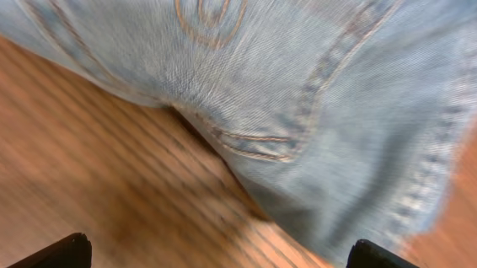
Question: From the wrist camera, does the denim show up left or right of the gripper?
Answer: right

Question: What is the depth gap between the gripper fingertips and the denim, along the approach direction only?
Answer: 9 cm

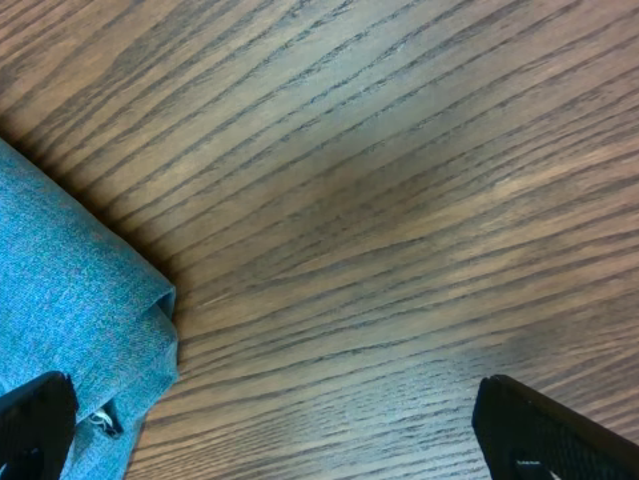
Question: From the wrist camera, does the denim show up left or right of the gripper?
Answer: left

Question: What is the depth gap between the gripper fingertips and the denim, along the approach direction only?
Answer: 6 cm

